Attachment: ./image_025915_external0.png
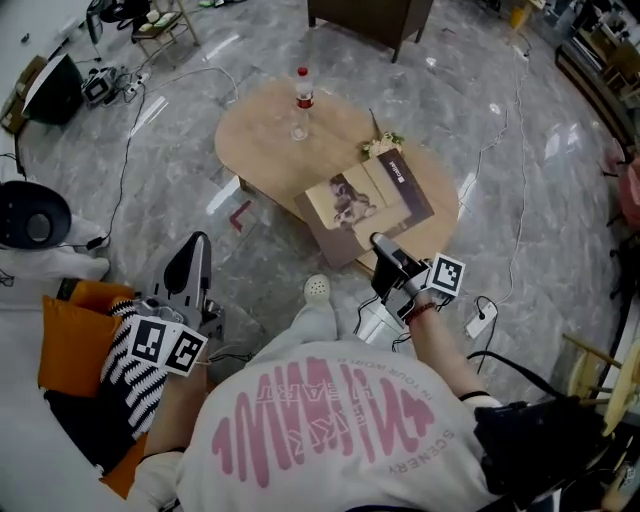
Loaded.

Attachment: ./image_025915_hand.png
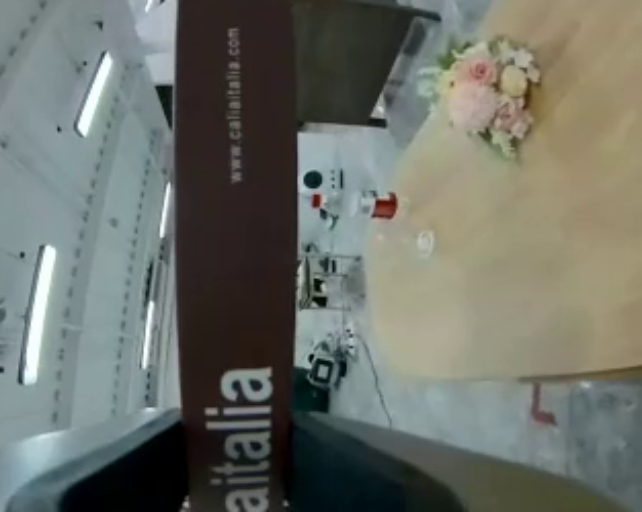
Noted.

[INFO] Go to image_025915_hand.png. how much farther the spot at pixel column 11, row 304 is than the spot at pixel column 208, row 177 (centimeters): 155.7
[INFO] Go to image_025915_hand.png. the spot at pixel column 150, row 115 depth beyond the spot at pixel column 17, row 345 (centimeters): 244.4
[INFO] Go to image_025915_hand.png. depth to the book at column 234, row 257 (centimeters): 8.0
